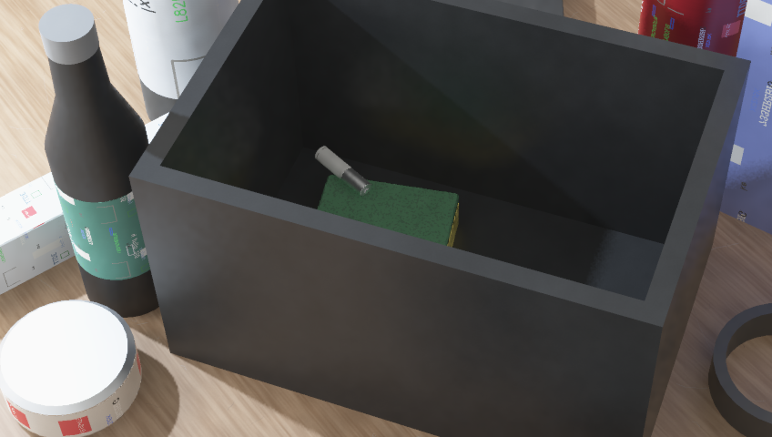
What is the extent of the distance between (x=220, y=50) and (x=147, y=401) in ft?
0.73

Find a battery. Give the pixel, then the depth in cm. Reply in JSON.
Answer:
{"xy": [343, 171], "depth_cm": 103.5}

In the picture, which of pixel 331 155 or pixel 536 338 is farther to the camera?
pixel 331 155

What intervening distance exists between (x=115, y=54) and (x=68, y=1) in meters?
0.07

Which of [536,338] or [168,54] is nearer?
[536,338]

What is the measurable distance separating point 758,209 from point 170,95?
40.2 centimetres

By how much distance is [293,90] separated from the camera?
1053 mm

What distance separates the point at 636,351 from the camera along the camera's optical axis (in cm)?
81.8

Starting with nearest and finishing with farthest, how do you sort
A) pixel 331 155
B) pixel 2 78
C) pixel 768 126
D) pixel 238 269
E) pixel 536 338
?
pixel 536 338
pixel 238 269
pixel 768 126
pixel 331 155
pixel 2 78

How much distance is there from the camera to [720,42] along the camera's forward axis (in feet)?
3.35

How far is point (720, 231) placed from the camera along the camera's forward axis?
1.05 meters

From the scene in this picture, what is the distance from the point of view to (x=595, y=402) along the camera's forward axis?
86.6cm

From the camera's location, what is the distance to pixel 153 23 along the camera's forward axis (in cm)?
103.3

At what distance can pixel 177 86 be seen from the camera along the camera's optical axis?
42.37 inches

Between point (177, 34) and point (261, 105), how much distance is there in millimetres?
84

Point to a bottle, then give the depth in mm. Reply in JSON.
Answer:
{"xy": [96, 164], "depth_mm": 908}

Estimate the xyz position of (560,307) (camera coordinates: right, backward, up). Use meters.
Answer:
(0.090, -0.813, -0.046)

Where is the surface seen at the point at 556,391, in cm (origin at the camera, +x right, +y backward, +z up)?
(9.4, -87.3, -9.6)

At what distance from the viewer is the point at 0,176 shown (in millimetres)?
1099
